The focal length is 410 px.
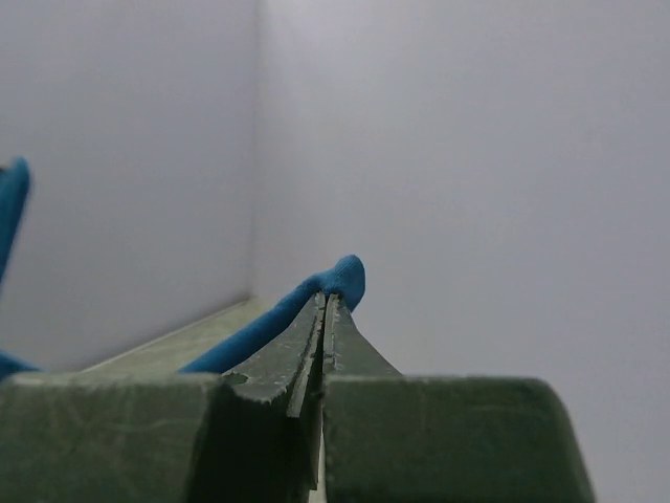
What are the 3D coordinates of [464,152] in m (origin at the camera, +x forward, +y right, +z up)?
(0.690, 0.203, 0.163)

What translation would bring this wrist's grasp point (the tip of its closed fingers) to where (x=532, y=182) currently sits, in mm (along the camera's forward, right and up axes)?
(481, 297, 121)

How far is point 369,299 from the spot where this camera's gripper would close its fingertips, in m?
0.798

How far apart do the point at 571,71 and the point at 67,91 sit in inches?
32.61

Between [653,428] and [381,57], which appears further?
[381,57]

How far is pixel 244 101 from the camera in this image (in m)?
1.011

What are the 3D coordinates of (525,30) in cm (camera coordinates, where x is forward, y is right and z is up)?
(57.8, 25.8, 31.0)

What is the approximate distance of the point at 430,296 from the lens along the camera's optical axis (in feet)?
2.691

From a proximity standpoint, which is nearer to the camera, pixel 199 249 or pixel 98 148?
pixel 98 148

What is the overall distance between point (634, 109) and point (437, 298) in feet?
1.453

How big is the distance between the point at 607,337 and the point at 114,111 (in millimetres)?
965

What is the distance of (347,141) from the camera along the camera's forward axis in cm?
85.2

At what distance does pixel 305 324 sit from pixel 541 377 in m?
0.728

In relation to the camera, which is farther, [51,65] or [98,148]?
[98,148]

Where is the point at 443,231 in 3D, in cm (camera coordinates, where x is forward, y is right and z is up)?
(76.0, 18.5, 3.4)

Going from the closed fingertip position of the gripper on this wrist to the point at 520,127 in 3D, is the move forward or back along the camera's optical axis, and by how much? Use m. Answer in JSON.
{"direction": "forward", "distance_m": 0.468}

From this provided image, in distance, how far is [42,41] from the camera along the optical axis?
26.68 inches

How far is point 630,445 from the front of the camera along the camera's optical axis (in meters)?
0.644

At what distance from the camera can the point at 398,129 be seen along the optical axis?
76.2 centimetres

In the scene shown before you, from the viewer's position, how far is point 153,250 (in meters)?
1.003

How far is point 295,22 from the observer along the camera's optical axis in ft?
2.796

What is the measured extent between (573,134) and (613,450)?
0.510 metres

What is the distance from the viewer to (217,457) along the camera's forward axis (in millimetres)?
34

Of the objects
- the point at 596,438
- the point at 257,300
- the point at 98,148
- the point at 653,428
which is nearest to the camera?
the point at 653,428

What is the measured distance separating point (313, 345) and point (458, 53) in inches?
26.45

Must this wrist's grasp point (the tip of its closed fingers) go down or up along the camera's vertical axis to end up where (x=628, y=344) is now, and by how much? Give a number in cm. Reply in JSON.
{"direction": "down", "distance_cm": 12.2}

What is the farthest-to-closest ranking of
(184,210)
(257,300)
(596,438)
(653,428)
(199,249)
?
(257,300), (199,249), (184,210), (596,438), (653,428)
